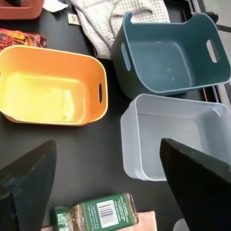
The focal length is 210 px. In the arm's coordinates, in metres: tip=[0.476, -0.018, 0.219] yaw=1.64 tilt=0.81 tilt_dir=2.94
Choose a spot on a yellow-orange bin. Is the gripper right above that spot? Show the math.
Yellow-orange bin: pixel (49, 86)
Going straight down, the gripper lands at: (53, 185)
Error right in the picture ≈ -0.019 m
Error up in the picture ≈ 0.155 m
Picture right, in the arm's axes = (cos(yaw), sin(yaw)) = (cos(1.64), sin(1.64)) = (-0.069, 0.998)
Picture up, in the arm's axes = (-sin(yaw), cos(yaw)) = (-0.998, -0.069)
Move = error right × picture right + error up × picture up = -0.019 × (-0.069, 0.998) + 0.155 × (-0.998, -0.069) = (-0.153, -0.030) m
Target = tip + move = (0.476, -0.018) + (-0.153, -0.030) = (0.323, -0.048) m
Length of the move = √((-0.153)² + (-0.030)²) = 0.156 m
Lined up (within 0.02 m)? 0.156 ≥ 0.02, so no
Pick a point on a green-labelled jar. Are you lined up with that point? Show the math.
Green-labelled jar: pixel (96, 212)
Going straight down, the gripper lands at: (53, 185)
Error right in the picture ≈ 0.051 m
Error up in the picture ≈ -0.034 m
Picture right, in the arm's axes = (cos(yaw), sin(yaw)) = (cos(1.64), sin(1.64)) = (-0.069, 0.998)
Picture up, in the arm's axes = (-sin(yaw), cos(yaw)) = (-0.998, -0.069)
Move = error right × picture right + error up × picture up = 0.051 × (-0.069, 0.998) + (-0.034) × (-0.998, -0.069) = (0.030, 0.053) m
Target = tip + move = (0.476, -0.018) + (0.030, 0.053) = (0.506, 0.035) m
Length of the move = √(0.030² + 0.053²) = 0.061 m
Lined up (within 0.02 m)? 0.061 ≥ 0.02, so no
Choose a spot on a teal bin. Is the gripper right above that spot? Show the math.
Teal bin: pixel (171, 54)
Going straight down, the gripper lands at: (53, 185)
Error right in the picture ≈ 0.233 m
Error up in the picture ≈ 0.275 m
Picture right, in the arm's axes = (cos(yaw), sin(yaw)) = (cos(1.64), sin(1.64)) = (-0.069, 0.998)
Picture up, in the arm's axes = (-sin(yaw), cos(yaw)) = (-0.998, -0.069)
Move = error right × picture right + error up × picture up = 0.233 × (-0.069, 0.998) + 0.275 × (-0.998, -0.069) = (-0.291, 0.214) m
Target = tip + move = (0.476, -0.018) + (-0.291, 0.214) = (0.185, 0.196) m
Length of the move = √((-0.291)² + 0.214²) = 0.361 m
Lined up (within 0.02 m)? 0.361 ≥ 0.02, so no
